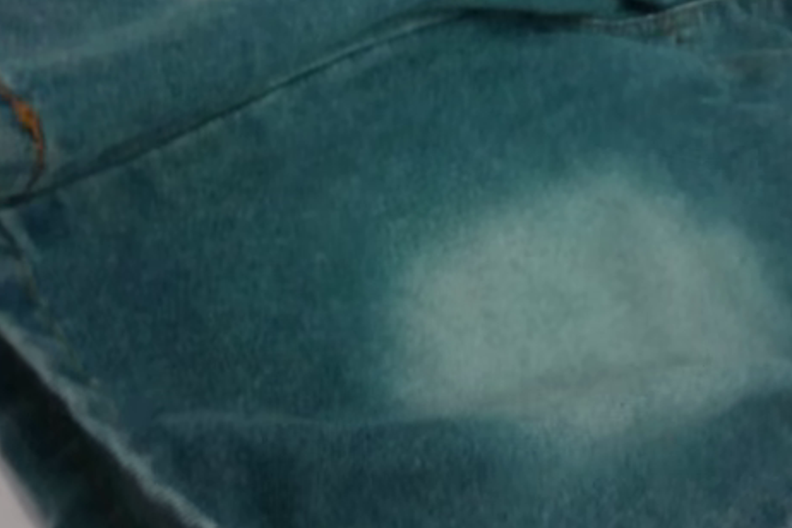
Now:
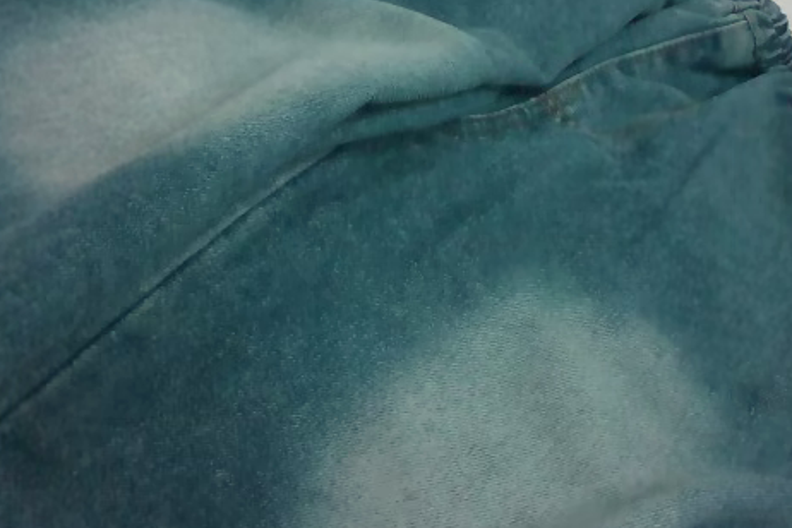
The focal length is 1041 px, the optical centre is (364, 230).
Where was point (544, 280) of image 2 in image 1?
[644, 171]
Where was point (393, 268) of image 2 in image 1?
[504, 130]
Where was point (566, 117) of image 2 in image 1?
[681, 39]
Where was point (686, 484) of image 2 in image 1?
[762, 366]
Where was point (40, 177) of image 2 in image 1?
out of view
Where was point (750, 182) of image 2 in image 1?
out of view
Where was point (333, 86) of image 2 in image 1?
out of view
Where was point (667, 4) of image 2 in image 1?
out of view
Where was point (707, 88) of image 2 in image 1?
out of view
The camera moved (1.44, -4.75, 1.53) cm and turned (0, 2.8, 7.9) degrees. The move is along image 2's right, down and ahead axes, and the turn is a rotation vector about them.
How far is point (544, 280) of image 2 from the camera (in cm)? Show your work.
Same point in image 1: (644, 171)
Lens distortion: small
Corrected for the turn = (644, 171) rotated by (0, -2.8, -7.9) degrees = (580, 138)
Shift in y = 138 - 280 = -142 px
Pixels from centre = 138 - 230 = -92 px
Depth = (focal length × move down - pixels from centre × move ahead) / shift = (1041 × (-4.75) - (-92) × 1.53) / (-142) = (-4944.75 - (-140.76)) / (-142) = -4803.99 / (-142) = 33.8 cm
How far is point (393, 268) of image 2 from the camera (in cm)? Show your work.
Same point in image 1: (504, 130)
Lens distortion: small
Corrected for the turn = (504, 130) rotated by (0, -2.8, -7.9) degrees = (438, 116)
Shift in y = 116 - 268 = -152 px
Pixels from centre = 116 - 230 = -114 px
Depth = (focal length × move down - pixels from centre × move ahead) / shift = (1041 × (-4.75) - (-114) × 1.53) / (-152) = (-4944.75 - (-174.42)) / (-152) = -4770.33 / (-152) = 31.4 cm
